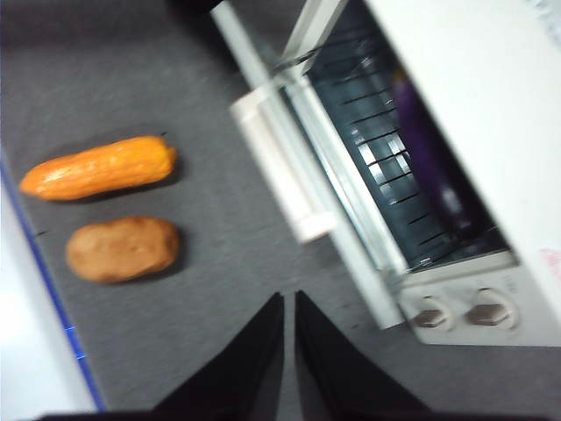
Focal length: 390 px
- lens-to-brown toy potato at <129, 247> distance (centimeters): 34.7
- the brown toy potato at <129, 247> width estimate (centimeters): 5.3
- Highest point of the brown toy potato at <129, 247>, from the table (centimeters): 5.2
